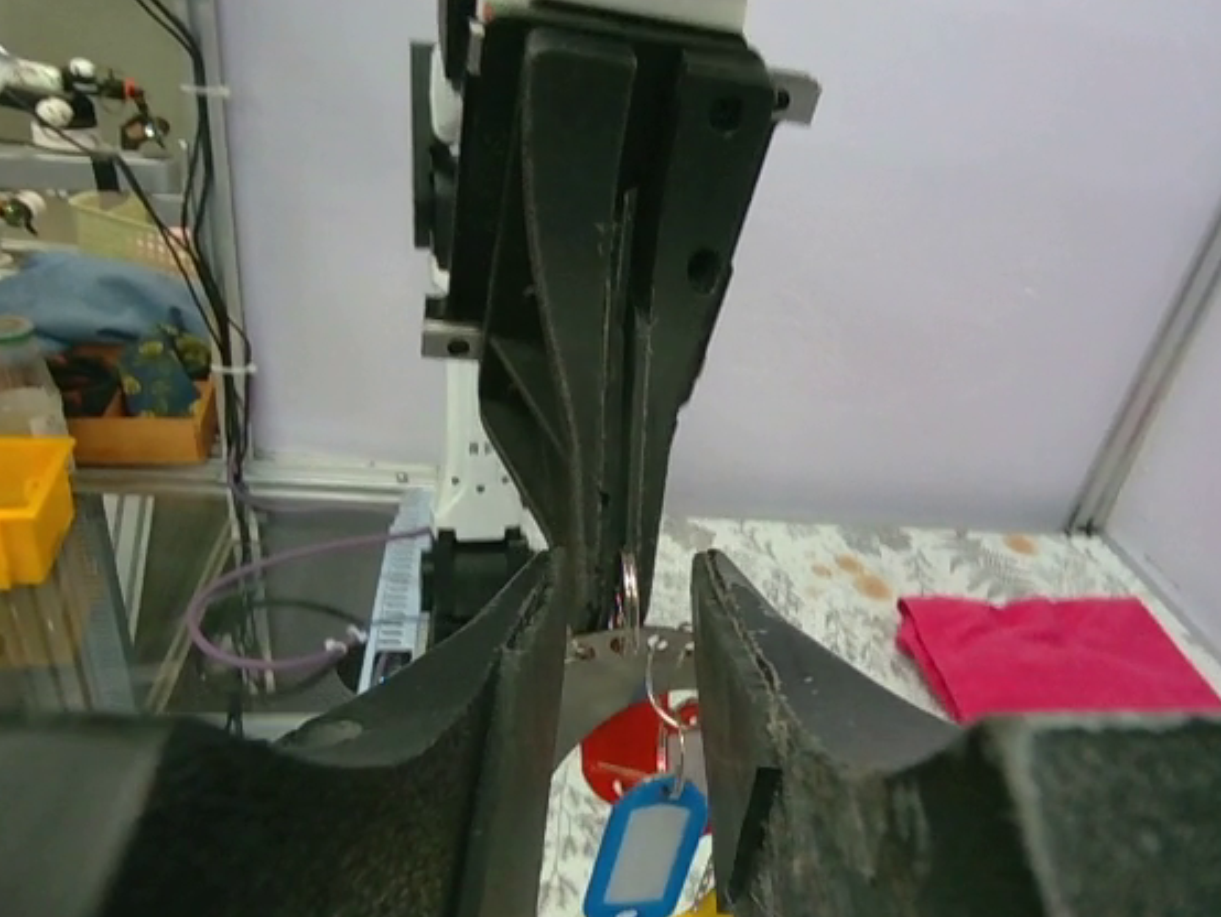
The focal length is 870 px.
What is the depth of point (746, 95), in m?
0.178
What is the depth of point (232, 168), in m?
0.769
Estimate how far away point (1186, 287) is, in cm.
95.2
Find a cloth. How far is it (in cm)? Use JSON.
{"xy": [1036, 655], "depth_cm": 77.6}
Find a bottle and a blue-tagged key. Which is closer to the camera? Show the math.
Bottle: at (18, 397), depth: about 75.5 cm
Blue-tagged key: at (660, 816), depth: about 17.7 cm
Depths: 17.7 < 75.5
Answer: blue-tagged key
